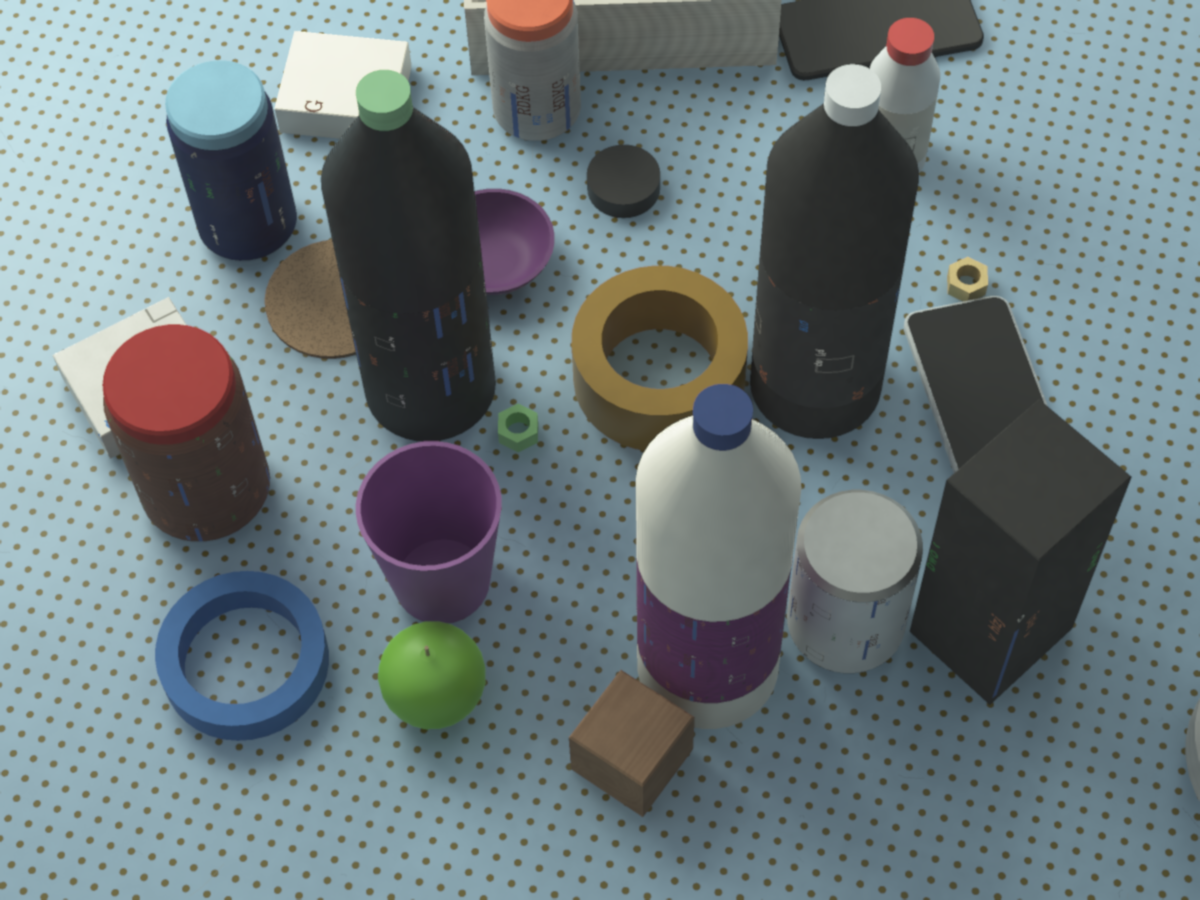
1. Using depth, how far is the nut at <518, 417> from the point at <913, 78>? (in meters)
Straight line: 0.34 m.
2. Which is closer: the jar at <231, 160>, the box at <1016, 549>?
The nearer one is the box.
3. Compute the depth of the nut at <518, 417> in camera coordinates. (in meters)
Around 1.48 m.
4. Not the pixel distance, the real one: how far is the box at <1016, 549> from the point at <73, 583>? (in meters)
It's about 0.60 m.
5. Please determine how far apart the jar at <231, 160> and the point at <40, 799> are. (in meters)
That's roughly 0.42 m.
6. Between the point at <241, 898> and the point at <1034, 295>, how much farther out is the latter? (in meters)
About 0.20 m.
